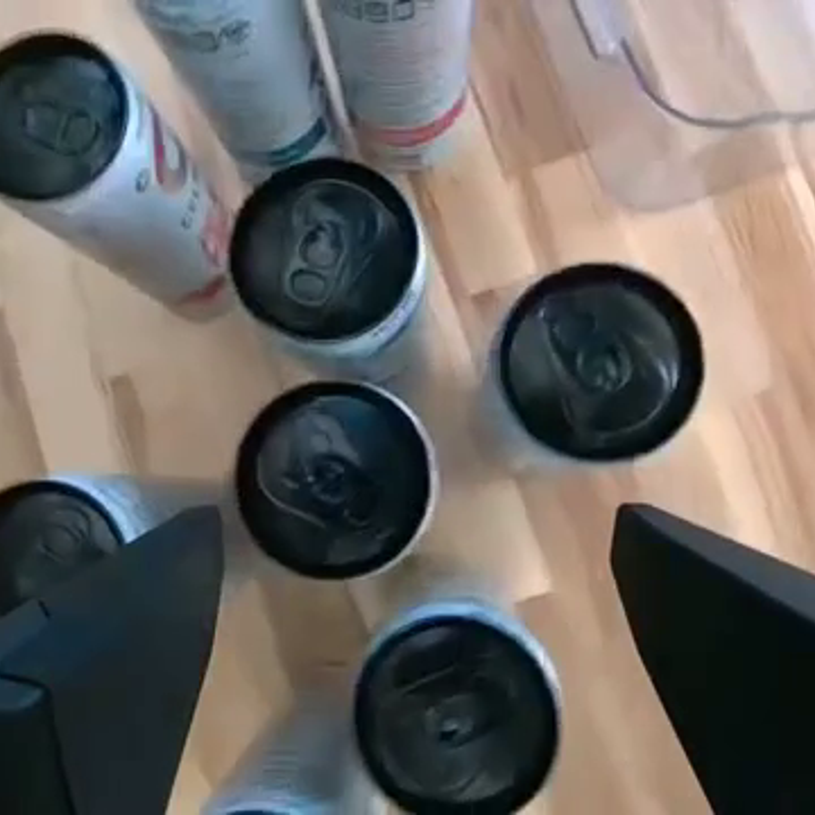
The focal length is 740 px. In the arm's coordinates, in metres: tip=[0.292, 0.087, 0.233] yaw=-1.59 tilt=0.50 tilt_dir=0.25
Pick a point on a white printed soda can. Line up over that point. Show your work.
White printed soda can: at (59, 521)
Going straight down, the gripper lands at: (454, 507)
Offset right in the picture ≈ -0.107 m
Offset up in the picture ≈ -0.002 m
Picture right, in the arm's axes = (cos(yaw), sin(yaw)) = (cos(-1.59), sin(-1.59)) = (-0.019, -1.000)
Picture up, in the arm's axes = (-sin(yaw), cos(yaw)) = (1.000, -0.019)
Move = offset right × picture right + offset up × picture up = -0.107 × (-0.019, -1.000) + (-0.002) × (1.000, -0.019) = (0.000, 0.107) m
Target = tip + move = (0.292, 0.087) + (0.000, 0.107) = (0.292, 0.194) m
Length of the move = √(0.000² + 0.107²) = 0.107 m
Lined up already (within 0.02 m)? 0.107 ≥ 0.02, so no
